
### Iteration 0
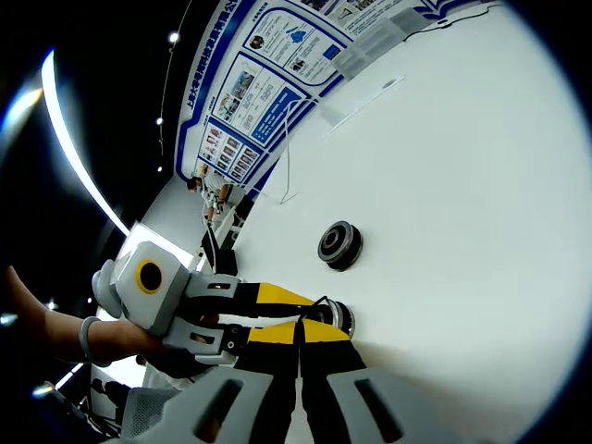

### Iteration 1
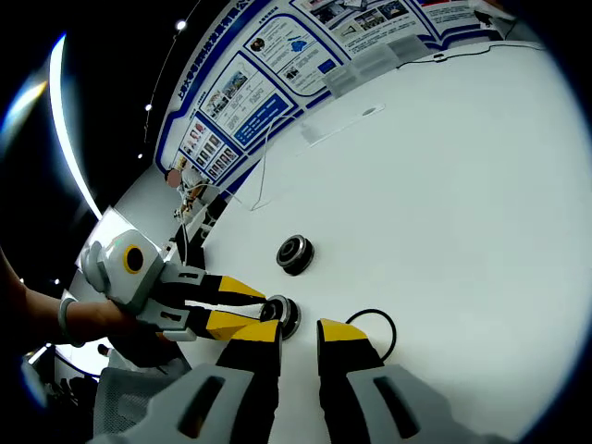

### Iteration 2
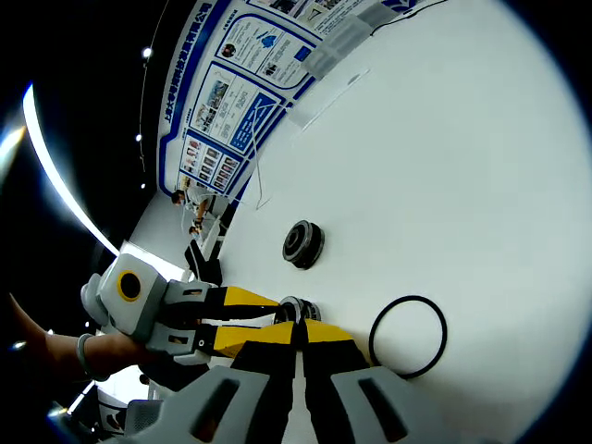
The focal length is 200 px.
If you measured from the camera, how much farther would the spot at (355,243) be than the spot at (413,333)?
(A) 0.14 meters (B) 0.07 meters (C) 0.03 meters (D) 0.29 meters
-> B
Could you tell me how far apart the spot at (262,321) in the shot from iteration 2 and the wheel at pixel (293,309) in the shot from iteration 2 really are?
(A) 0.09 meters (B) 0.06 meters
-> A
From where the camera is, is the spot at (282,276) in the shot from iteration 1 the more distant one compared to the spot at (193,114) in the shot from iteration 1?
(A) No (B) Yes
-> A
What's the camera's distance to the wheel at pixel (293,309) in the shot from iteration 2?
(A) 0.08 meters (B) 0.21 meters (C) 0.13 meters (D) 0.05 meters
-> C
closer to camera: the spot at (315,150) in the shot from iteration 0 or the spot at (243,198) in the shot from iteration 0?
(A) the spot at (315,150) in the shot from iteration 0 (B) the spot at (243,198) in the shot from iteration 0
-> A
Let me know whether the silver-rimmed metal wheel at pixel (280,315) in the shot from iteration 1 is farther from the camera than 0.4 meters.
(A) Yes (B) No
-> B
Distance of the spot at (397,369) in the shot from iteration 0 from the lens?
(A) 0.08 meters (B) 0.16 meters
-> A
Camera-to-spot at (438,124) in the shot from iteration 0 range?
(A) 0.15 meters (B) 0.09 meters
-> A
